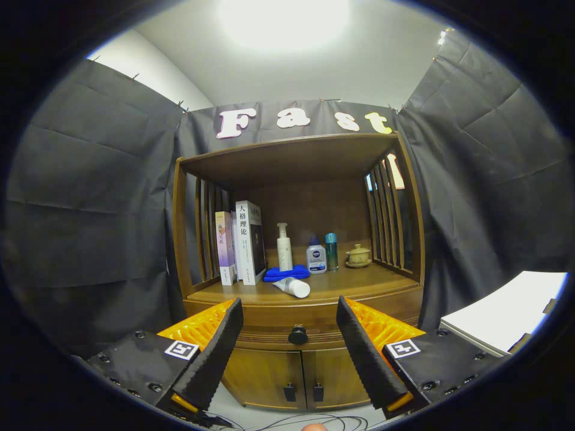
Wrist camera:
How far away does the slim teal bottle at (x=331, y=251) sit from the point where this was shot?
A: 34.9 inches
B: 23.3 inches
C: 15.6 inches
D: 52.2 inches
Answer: B: 23.3 inches
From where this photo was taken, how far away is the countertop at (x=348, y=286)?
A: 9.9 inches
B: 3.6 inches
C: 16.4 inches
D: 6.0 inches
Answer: C: 16.4 inches
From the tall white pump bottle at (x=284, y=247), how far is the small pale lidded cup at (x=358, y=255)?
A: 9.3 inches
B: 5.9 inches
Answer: A: 9.3 inches
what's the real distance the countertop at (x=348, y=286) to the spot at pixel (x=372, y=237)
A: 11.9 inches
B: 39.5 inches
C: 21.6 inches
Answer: A: 11.9 inches
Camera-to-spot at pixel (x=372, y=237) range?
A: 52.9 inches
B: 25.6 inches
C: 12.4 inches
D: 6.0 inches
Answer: B: 25.6 inches
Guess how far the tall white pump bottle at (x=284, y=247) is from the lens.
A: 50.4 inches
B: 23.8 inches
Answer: B: 23.8 inches
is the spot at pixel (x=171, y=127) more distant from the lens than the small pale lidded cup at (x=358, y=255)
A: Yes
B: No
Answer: A: Yes
